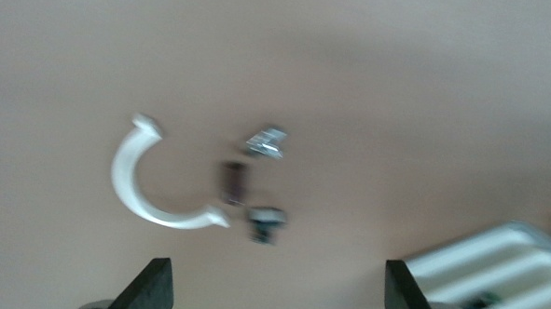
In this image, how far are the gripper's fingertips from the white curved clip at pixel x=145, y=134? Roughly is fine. 0.39 meters
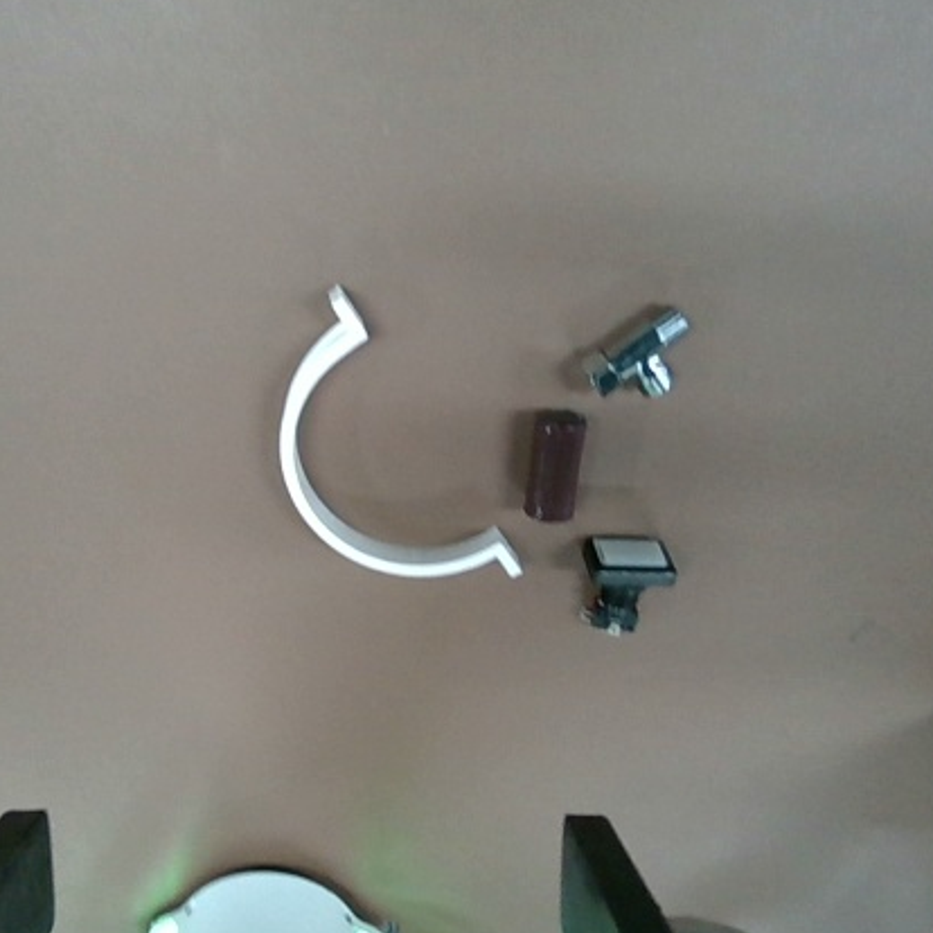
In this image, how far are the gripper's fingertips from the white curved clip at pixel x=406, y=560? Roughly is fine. 0.38 meters
